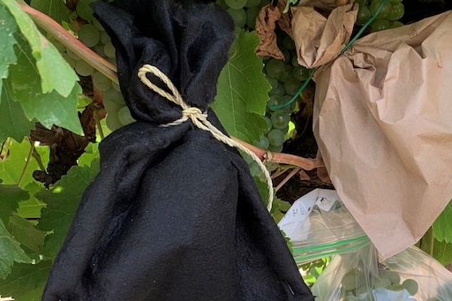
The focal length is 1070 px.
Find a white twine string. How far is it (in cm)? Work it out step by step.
Pixel: (199, 119)
Edges: (140, 68), (273, 188)
Span in pixels = sqrt((273 - 140)^2 + (188 - 68)^2) = 179 px
True span: about 12.8 cm
Depth = focal length * true span / span in pixels = 1070 * 12.8 / 179 = 76.5 cm
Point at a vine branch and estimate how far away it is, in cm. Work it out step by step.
Pixel: (113, 77)
Edges: (20, 5), (309, 169)
Span in pixels = sqrt((309 - 20)^2 + (169 - 5)^2) = 332 px
True span: about 23.5 cm
Depth = focal length * true span / span in pixels = 1070 * 23.5 / 332 = 75.7 cm
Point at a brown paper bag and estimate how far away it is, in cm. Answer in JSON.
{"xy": [412, 116], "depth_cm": 88.9}
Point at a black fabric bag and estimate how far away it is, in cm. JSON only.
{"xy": [168, 198], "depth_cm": 74.9}
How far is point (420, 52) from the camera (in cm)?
92.0
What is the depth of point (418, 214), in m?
0.922
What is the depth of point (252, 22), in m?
0.957
